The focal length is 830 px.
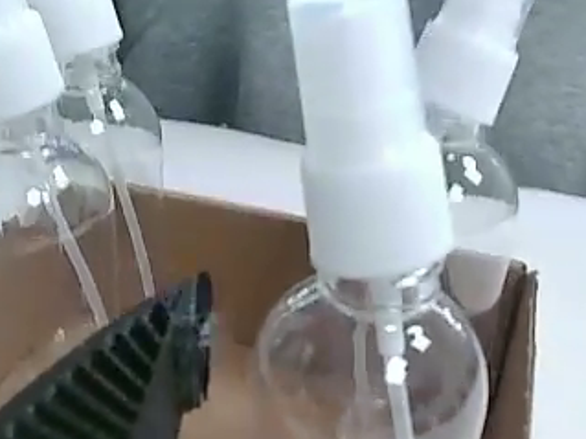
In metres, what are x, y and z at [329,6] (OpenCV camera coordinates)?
(0.006, -0.032, 0.124)

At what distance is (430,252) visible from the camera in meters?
0.14

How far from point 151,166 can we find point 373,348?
126 millimetres

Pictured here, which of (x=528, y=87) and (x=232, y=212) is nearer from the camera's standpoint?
(x=232, y=212)

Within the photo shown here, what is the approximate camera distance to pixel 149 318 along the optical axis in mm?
121

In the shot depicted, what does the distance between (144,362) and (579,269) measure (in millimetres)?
296

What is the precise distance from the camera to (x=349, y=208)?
132 mm

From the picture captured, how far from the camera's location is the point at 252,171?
42.8 centimetres

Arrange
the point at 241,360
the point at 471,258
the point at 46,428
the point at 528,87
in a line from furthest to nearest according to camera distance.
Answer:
the point at 528,87, the point at 241,360, the point at 471,258, the point at 46,428

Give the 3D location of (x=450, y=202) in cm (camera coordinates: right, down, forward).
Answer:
(3.8, -0.4, 19.9)

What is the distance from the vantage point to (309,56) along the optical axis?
128 millimetres

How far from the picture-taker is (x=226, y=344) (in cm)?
28.5

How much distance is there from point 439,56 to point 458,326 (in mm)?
70

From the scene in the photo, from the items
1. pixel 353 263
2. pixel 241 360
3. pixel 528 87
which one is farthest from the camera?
pixel 528 87

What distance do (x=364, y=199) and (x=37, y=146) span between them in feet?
0.28

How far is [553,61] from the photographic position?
1.334 ft

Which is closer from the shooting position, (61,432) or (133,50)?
(61,432)

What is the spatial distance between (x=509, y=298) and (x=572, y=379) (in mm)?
80

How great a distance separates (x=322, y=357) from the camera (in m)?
0.14

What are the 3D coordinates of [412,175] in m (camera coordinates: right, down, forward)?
(0.019, -0.007, 0.132)

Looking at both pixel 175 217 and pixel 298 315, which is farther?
pixel 175 217

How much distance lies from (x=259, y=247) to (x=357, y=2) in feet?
0.49

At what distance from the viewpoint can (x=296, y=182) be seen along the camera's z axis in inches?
16.46
